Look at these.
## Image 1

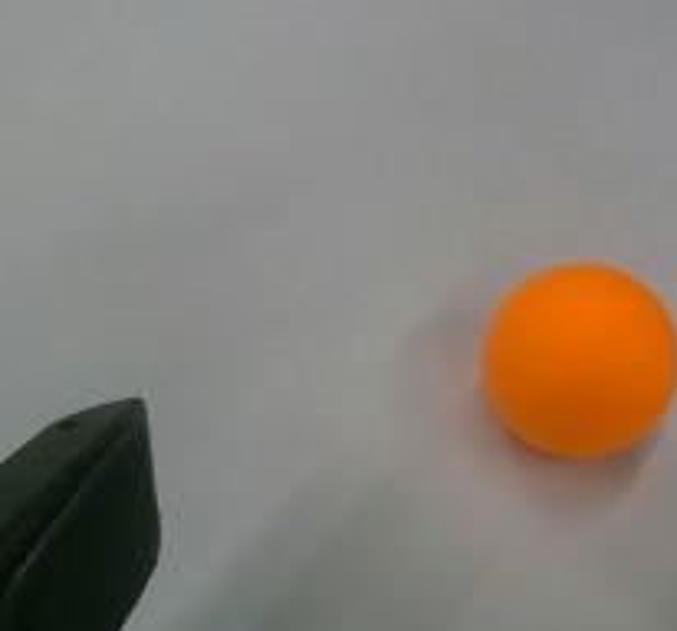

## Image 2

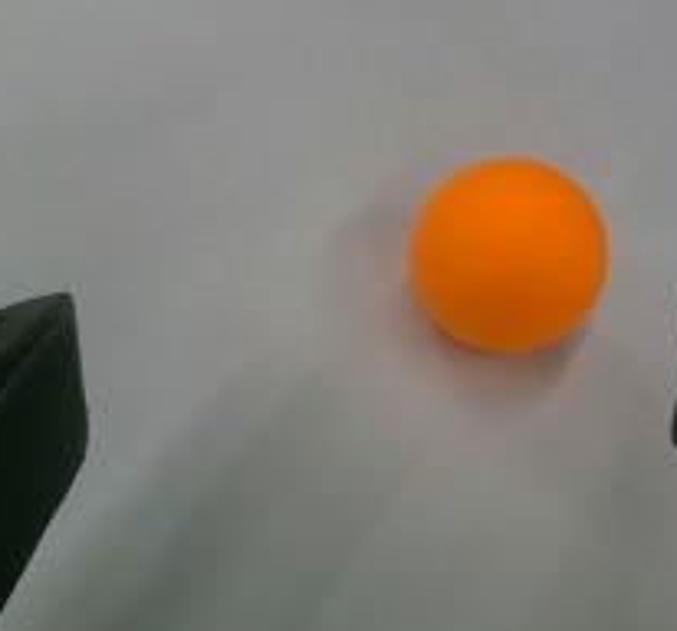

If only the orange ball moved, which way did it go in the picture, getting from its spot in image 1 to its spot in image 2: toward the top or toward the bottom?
toward the top

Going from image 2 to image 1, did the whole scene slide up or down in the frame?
down

